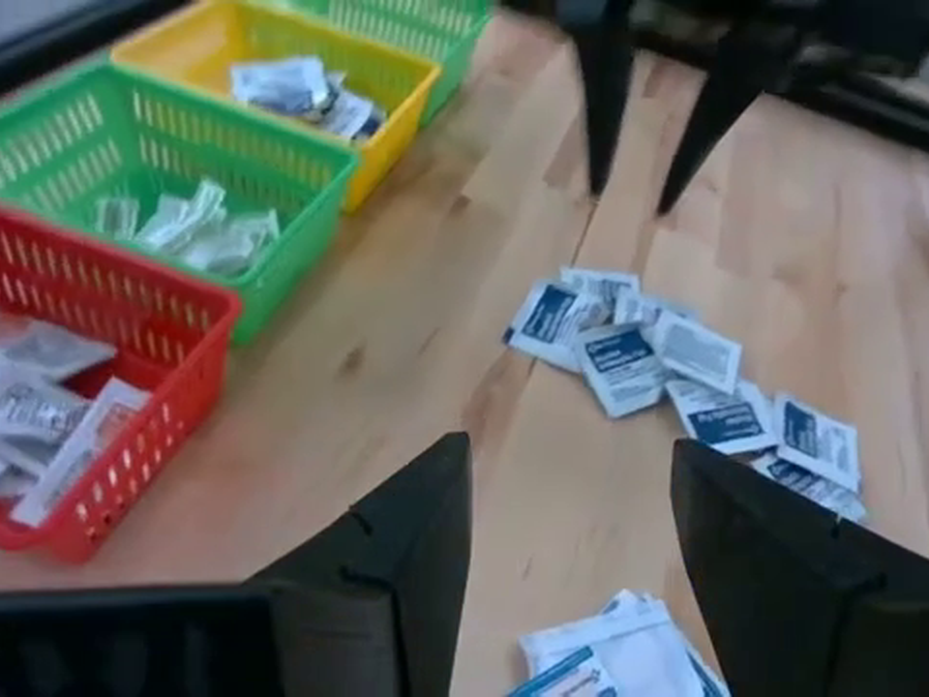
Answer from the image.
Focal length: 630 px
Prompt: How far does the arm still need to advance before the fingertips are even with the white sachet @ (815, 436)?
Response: 206 mm.

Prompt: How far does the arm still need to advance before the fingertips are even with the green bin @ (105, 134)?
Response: 258 mm.

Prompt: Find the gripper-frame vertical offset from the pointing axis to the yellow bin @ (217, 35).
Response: Up 112 mm.

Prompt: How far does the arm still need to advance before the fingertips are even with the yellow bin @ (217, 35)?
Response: 347 mm.

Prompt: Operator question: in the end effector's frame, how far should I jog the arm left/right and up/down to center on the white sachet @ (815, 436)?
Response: Right 148 mm and down 101 mm.

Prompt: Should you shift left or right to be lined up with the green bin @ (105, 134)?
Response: Left.

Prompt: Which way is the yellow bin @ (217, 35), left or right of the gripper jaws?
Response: Left.

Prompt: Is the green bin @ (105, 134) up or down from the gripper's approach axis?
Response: Up.

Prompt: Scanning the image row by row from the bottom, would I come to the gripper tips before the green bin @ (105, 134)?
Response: Yes.

